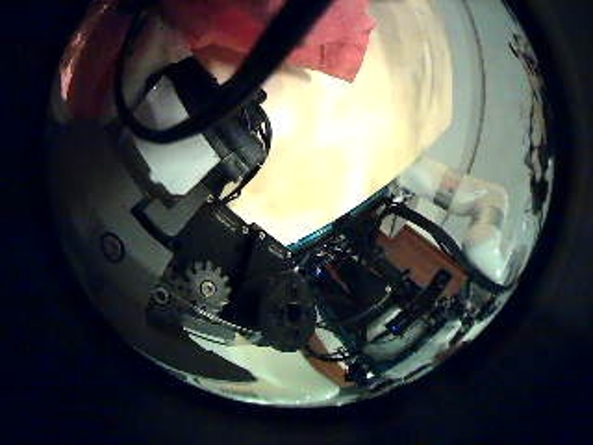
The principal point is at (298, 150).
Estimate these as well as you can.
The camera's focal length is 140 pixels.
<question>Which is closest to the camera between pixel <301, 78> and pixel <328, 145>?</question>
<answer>Pixel <301, 78></answer>
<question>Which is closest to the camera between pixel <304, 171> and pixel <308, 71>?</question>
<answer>Pixel <308, 71></answer>
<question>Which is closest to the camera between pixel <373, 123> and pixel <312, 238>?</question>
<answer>Pixel <373, 123></answer>
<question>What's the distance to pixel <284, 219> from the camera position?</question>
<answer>Around 15.8 centimeters</answer>
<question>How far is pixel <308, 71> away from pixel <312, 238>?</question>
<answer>Around 30.3 centimeters</answer>
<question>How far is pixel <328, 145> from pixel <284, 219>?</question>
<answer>Around 10.2 centimeters</answer>
